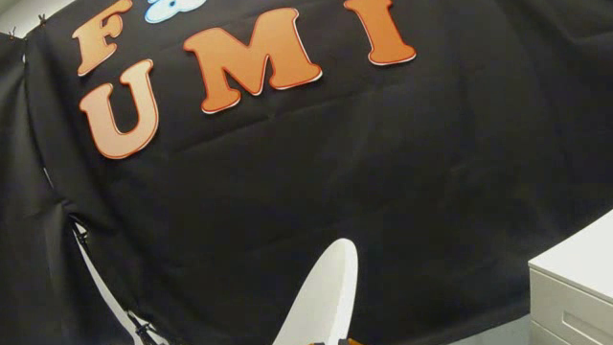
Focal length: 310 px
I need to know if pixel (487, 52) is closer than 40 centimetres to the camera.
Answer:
no
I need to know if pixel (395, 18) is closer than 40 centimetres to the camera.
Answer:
no
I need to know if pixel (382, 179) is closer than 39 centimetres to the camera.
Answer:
no
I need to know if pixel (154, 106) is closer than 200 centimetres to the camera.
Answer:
yes
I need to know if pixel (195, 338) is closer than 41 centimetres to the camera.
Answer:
no
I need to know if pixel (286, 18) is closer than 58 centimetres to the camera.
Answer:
no
